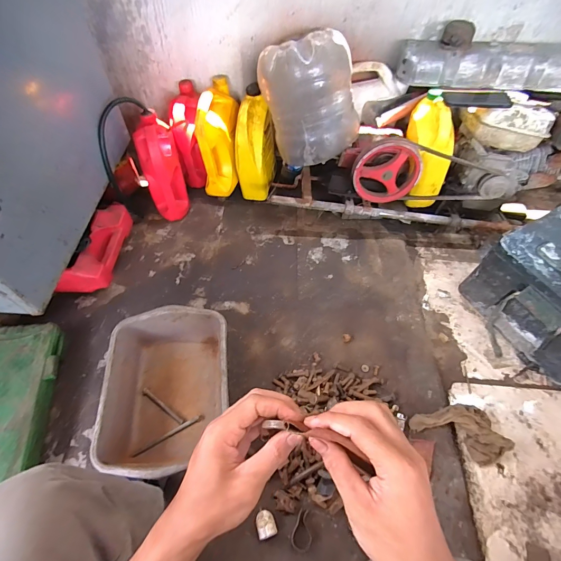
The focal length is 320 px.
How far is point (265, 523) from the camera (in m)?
0.634
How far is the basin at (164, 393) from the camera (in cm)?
75.9
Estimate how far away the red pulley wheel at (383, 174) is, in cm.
95.5
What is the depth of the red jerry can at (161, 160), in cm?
105.1
